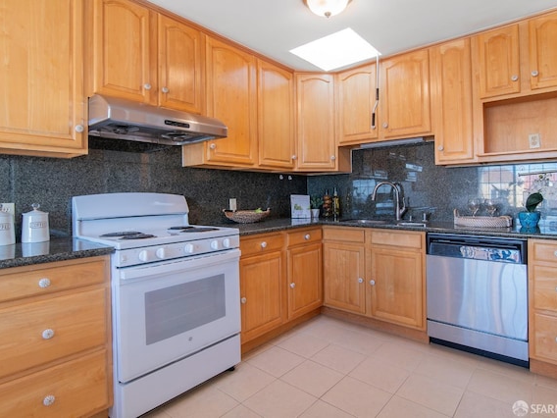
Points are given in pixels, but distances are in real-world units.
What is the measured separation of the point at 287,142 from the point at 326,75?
775 millimetres

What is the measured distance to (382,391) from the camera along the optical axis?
198 cm

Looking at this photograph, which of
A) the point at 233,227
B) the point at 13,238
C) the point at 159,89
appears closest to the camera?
the point at 13,238

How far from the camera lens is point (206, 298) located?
6.53ft

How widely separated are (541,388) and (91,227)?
2.83 meters

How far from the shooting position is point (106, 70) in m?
1.88

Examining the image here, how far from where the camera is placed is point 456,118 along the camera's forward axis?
2.70 metres

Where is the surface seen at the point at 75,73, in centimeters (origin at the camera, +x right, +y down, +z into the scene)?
(-109, -73, 177)

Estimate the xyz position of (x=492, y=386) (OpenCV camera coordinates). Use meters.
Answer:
(1.26, 1.04, 2.03)

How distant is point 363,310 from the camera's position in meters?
2.88

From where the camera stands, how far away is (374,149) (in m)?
3.42

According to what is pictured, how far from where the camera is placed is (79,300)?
1.50m

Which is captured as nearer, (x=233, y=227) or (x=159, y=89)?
(x=159, y=89)

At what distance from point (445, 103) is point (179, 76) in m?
2.06

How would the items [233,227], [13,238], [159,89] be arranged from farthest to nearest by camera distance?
[233,227] → [159,89] → [13,238]

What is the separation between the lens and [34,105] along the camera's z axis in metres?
1.62

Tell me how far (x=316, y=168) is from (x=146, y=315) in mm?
2112

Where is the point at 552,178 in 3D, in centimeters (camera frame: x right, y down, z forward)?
(201, -23, 256)

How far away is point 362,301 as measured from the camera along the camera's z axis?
288 cm

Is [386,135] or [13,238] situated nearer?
[13,238]

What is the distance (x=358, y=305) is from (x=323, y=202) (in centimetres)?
117

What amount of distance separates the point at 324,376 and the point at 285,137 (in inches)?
78.6

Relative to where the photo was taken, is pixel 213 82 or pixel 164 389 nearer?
pixel 164 389
